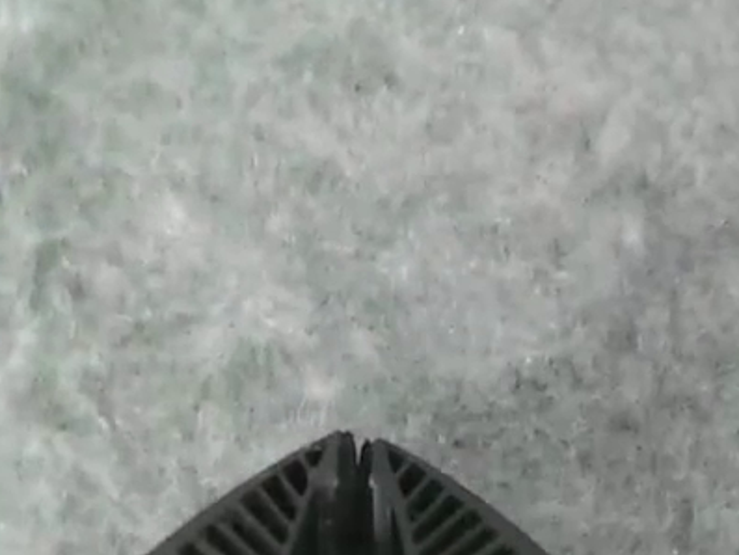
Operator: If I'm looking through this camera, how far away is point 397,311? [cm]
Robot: Around 17 centimetres
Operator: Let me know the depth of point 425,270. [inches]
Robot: Around 7 inches
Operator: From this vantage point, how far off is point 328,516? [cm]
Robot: Around 11 centimetres
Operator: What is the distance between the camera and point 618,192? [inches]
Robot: Around 7 inches
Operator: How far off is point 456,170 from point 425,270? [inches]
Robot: Around 1 inch
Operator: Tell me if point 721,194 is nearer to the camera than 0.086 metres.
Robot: No
